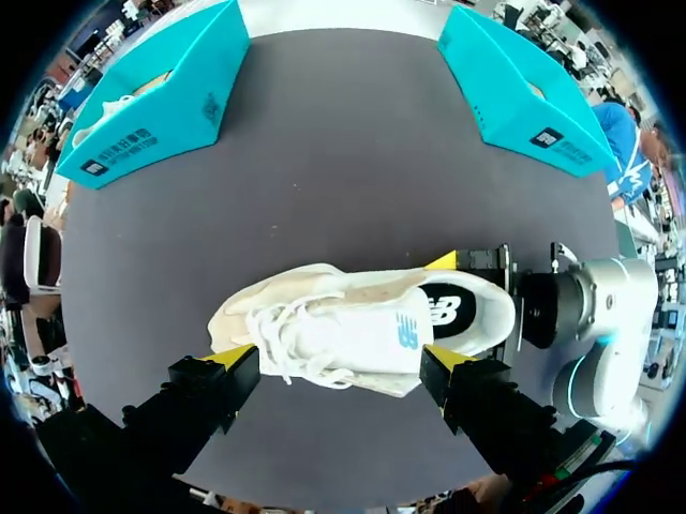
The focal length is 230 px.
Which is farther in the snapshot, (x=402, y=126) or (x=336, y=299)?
(x=402, y=126)

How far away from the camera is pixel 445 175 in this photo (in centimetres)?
26.6

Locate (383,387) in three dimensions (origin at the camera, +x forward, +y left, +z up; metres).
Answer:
(0.140, -0.030, -0.088)

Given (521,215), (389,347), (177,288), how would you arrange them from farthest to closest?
(521,215)
(177,288)
(389,347)

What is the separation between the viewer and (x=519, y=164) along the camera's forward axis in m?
0.274

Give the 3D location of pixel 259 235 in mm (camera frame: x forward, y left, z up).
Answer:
(253, 95, 32)

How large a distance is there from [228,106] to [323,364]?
1.248 ft

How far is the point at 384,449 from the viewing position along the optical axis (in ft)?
0.774

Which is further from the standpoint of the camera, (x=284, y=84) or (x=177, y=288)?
(x=284, y=84)

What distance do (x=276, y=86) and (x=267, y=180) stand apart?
0.593ft

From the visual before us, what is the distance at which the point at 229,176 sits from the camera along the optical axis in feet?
0.845

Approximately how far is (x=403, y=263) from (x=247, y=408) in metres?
0.276

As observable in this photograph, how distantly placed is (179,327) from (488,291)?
358 millimetres

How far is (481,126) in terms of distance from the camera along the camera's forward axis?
265 mm

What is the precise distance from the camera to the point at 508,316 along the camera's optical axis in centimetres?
13.9

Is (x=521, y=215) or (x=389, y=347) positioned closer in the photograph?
(x=389, y=347)

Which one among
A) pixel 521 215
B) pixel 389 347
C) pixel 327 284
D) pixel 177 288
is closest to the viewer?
pixel 389 347

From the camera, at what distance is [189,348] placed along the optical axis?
24.0cm

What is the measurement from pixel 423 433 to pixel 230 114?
0.554 meters

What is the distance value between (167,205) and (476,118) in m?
0.504

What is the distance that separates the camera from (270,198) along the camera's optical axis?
0.257 meters

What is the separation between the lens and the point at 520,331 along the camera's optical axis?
0.560ft

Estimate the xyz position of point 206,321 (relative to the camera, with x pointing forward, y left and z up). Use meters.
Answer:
(0.244, 0.170, -0.075)
